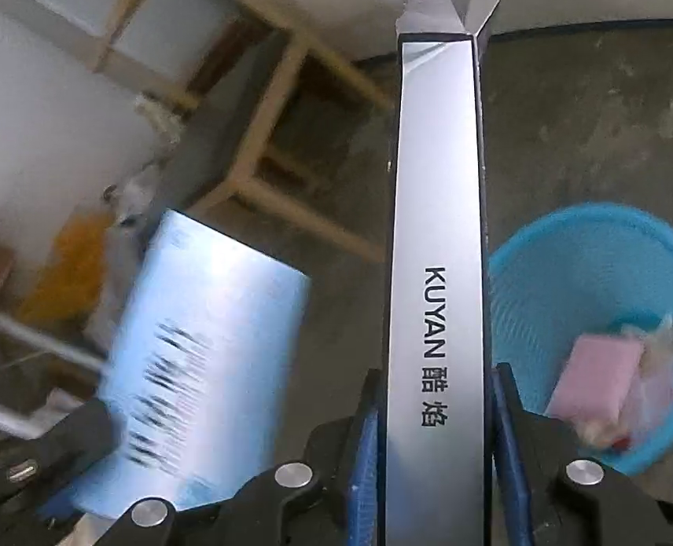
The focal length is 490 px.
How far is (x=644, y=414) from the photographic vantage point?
416 mm

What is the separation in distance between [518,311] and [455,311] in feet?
1.382

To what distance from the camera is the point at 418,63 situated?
133 mm

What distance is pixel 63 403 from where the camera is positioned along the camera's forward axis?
1532mm

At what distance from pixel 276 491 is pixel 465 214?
0.246 ft

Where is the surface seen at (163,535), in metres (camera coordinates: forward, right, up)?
(0.068, -0.031, -0.043)

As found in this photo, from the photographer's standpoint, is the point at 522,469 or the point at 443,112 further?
the point at 443,112

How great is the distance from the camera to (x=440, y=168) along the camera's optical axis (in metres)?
0.119

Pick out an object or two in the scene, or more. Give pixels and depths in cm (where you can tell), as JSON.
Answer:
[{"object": "pink block", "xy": [596, 384], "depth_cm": 47.2}, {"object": "blue mesh basket", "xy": [604, 320]}, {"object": "long silver box", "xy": [439, 298], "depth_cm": 10.7}]

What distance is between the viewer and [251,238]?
1568 millimetres

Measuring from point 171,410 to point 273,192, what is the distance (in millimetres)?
548

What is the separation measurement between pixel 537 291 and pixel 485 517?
1.437 ft

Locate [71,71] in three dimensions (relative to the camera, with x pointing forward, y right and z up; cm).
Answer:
(183.7, -125.8, 88.4)

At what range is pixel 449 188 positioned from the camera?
11.6 cm

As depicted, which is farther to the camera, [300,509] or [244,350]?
[244,350]

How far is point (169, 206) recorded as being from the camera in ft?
2.671

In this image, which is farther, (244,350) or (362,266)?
(362,266)

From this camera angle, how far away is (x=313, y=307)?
1110 millimetres
